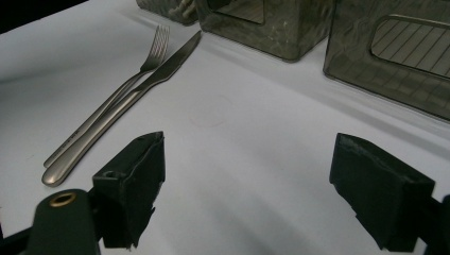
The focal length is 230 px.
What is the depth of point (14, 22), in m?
0.447
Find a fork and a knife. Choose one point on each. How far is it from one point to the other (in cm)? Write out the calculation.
Fork: at (155, 57), depth ~ 26.9 cm
Knife: at (59, 168), depth ~ 18.3 cm
Gap across the image ~ 12.5 cm
Depth gap = 26.9 - 18.3 = 8.6 cm
Total distance = sqrt(gap across the image**2 + depth gap**2) = sqrt(12.5**2 + 8.6**2) = 15.2 cm
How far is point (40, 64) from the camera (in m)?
0.318
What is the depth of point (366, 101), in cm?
17.9
